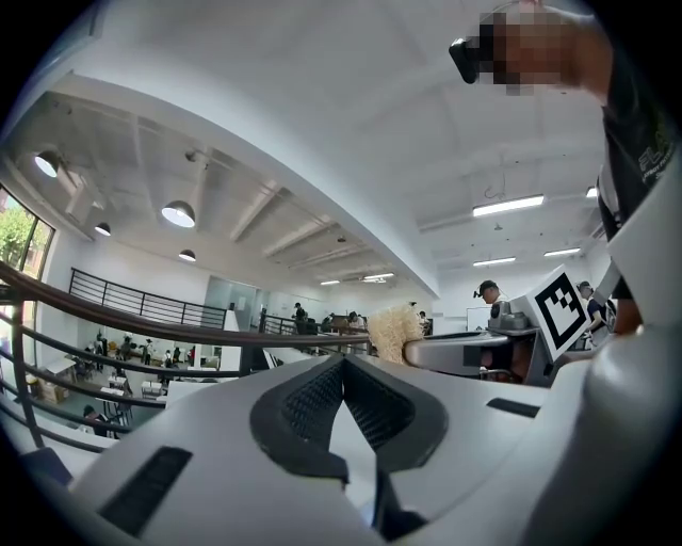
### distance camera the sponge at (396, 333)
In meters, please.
About 0.169 meters.

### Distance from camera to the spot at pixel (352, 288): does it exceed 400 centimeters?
yes

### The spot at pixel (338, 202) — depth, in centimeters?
I'd estimate 155.4 centimeters.

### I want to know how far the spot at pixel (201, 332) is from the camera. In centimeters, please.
Approximately 63.1 centimeters.

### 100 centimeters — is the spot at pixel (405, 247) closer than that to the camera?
no

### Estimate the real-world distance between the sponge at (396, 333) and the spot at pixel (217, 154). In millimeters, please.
They're about 3629 millimeters apart.

